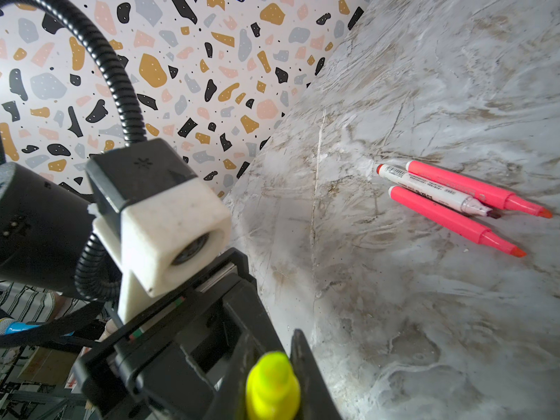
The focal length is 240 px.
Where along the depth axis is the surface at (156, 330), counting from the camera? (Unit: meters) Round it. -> The surface at (156, 330) sits 0.12 m from the camera.
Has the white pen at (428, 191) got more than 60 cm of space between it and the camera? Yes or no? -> no
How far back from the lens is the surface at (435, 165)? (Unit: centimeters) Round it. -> The distance from the camera to the surface at (435, 165) is 26 cm.
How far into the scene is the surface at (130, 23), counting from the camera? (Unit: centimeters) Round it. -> The camera is separated from the surface at (130, 23) by 50 cm.
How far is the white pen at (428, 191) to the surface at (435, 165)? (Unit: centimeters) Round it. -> The real-world distance between the white pen at (428, 191) and the surface at (435, 165) is approximately 4 cm.
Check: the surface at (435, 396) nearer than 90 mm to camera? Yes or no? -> no
